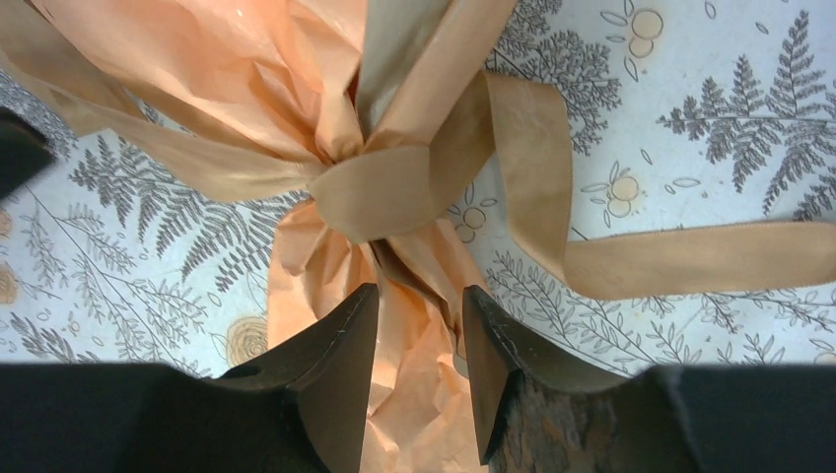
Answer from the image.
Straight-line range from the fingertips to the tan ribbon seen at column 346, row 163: 0.052 m.
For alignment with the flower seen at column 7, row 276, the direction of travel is left.
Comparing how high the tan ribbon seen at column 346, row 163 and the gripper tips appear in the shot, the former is higher.
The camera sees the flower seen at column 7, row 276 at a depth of 0.251 m.
